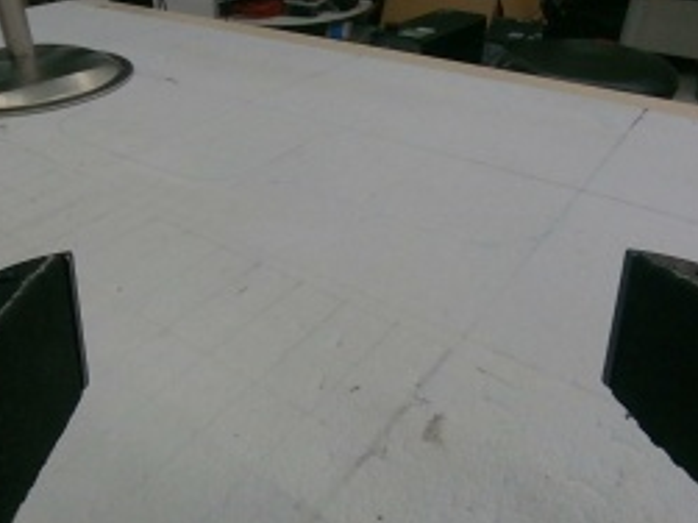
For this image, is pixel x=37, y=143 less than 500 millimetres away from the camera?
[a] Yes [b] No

[a]

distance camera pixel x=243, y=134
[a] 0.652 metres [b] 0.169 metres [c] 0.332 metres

[c]

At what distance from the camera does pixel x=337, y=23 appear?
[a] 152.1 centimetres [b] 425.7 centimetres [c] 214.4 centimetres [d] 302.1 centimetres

[d]

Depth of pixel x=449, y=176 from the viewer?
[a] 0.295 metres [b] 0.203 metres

[a]

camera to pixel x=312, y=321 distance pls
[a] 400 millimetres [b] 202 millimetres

[b]

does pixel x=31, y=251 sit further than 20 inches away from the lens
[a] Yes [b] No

[b]

